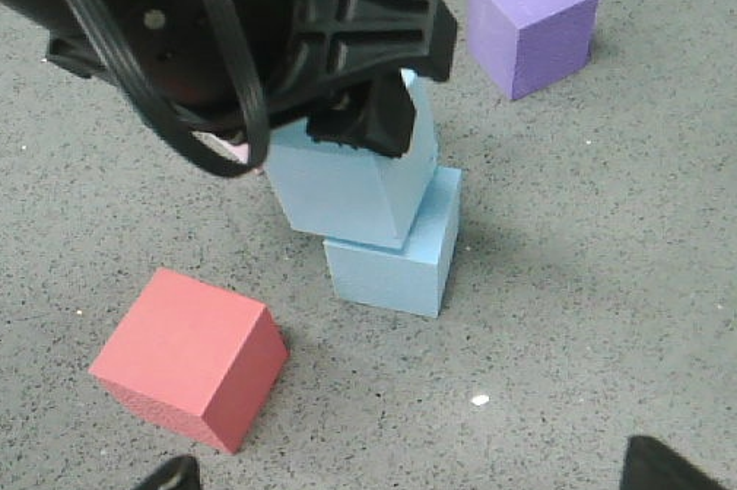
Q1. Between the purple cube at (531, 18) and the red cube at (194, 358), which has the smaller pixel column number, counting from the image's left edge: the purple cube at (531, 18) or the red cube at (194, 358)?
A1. the red cube

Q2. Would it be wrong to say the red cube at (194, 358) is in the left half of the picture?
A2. no

